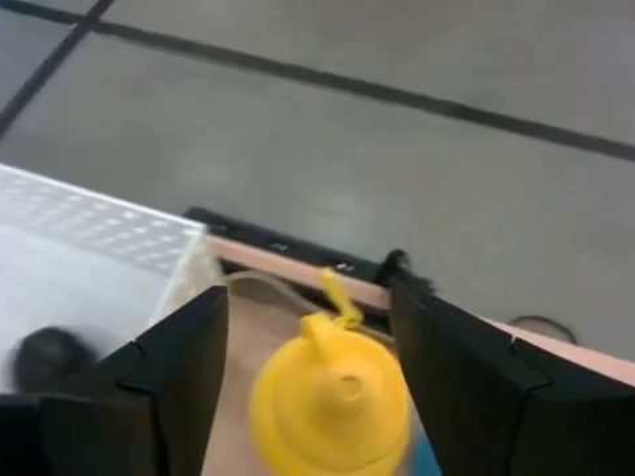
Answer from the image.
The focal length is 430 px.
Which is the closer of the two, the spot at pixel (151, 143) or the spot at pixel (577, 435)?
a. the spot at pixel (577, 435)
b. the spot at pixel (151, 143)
a.
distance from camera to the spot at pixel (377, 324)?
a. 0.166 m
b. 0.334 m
b.
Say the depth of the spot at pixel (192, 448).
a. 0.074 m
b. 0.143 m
a.
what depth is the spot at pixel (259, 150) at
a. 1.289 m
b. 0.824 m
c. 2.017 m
a.
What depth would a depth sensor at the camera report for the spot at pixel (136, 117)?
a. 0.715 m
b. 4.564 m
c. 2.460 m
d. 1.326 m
d.
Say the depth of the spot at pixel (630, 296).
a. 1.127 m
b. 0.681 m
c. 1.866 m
a.
